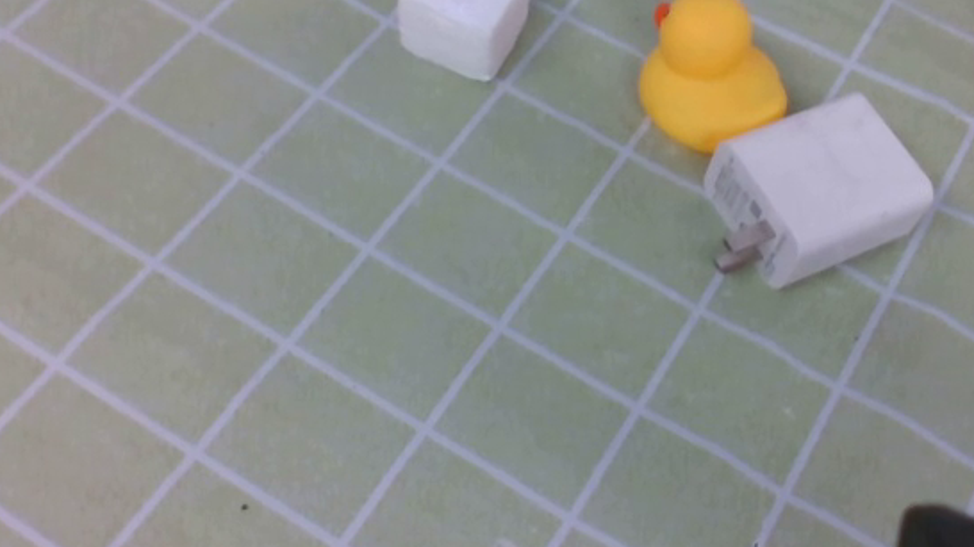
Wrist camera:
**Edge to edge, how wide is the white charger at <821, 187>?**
6.2 cm

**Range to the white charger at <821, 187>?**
34.3 cm

